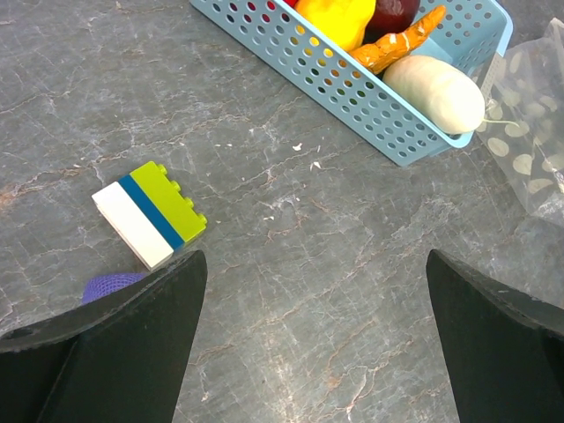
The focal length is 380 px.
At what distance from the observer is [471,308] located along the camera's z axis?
101mm

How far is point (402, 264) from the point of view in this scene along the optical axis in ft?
1.228

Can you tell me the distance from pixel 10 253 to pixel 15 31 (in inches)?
6.81

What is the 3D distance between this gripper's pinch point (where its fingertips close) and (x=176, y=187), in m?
0.177

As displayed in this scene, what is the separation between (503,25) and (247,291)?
39.6 centimetres

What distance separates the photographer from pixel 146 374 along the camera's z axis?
4.03 inches

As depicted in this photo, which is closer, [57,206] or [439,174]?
[57,206]

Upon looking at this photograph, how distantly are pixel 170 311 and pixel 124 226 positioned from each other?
0.177 metres

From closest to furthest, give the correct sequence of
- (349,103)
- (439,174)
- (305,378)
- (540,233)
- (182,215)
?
(182,215), (305,378), (349,103), (439,174), (540,233)

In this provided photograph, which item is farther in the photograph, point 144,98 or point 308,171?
point 308,171

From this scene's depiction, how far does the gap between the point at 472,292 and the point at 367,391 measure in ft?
0.886

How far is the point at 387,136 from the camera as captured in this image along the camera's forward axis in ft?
1.198

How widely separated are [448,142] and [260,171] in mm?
170

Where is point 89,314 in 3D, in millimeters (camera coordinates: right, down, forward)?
(-44, 24, 92)

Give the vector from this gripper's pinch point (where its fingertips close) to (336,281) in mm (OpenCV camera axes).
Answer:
(37, 45, 199)

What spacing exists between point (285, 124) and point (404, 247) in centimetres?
17.2

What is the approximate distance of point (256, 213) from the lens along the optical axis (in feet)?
1.116

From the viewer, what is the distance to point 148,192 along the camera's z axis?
0.286m

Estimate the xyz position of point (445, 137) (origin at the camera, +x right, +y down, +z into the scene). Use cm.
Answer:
(14.4, -6.5, 32.2)

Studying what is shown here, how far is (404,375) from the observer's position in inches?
13.64

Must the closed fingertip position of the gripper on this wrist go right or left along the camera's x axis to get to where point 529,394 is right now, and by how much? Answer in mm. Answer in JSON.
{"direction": "right", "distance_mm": 37}

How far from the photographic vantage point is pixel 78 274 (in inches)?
11.30

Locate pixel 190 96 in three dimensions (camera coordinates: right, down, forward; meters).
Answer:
(-0.080, -0.102, 0.347)

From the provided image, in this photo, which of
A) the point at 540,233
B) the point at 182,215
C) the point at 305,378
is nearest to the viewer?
the point at 182,215

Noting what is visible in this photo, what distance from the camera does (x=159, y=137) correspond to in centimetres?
33.0

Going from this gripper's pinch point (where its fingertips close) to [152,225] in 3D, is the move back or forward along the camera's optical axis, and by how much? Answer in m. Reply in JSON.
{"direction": "forward", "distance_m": 0.132}
